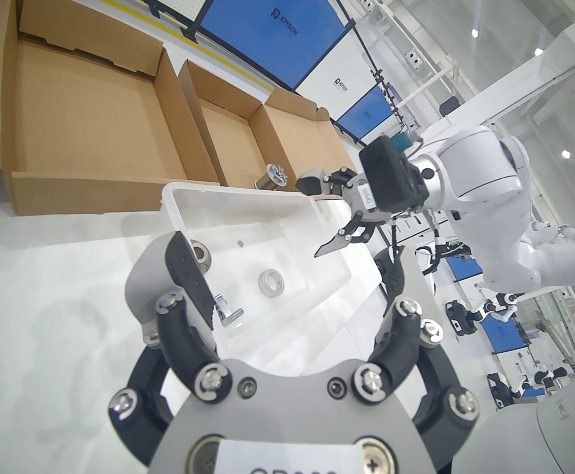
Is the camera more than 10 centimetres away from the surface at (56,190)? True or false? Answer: true
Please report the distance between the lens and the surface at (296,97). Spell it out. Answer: sixty-one centimetres
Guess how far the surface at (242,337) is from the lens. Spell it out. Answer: thirty-two centimetres
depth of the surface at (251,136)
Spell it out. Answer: fifty-nine centimetres
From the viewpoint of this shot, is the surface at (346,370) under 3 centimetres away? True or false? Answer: false
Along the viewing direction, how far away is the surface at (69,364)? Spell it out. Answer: nineteen centimetres
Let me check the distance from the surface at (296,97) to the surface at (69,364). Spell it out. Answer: seventy-one centimetres
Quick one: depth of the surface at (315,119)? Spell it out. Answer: seventy-two centimetres
